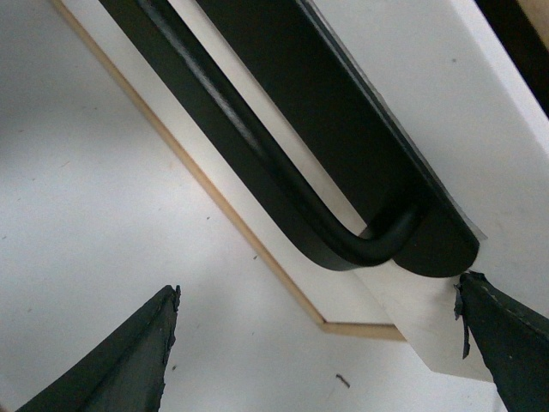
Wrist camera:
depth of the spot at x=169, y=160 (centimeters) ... 24.4
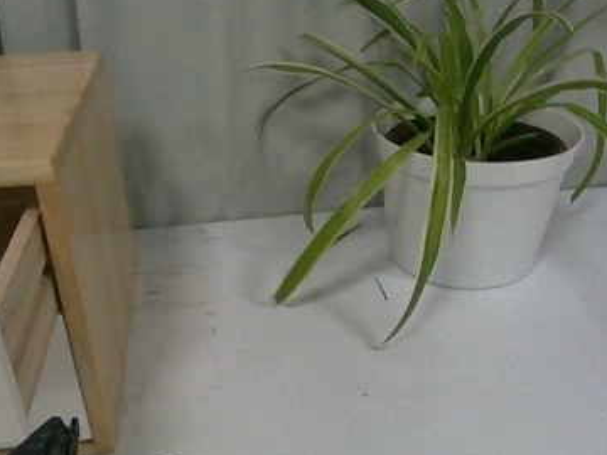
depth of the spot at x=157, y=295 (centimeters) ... 62.3
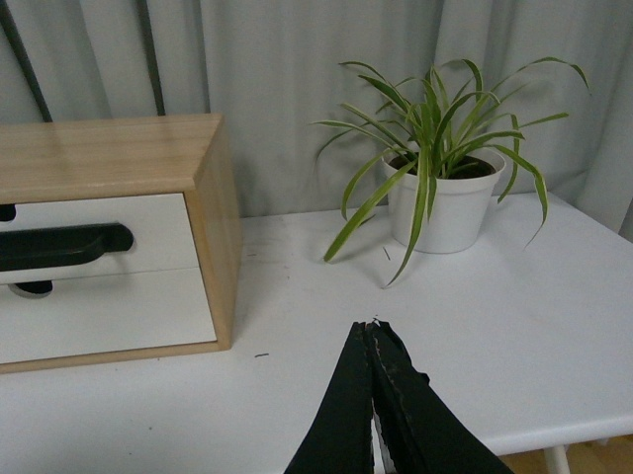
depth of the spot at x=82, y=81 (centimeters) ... 57.2
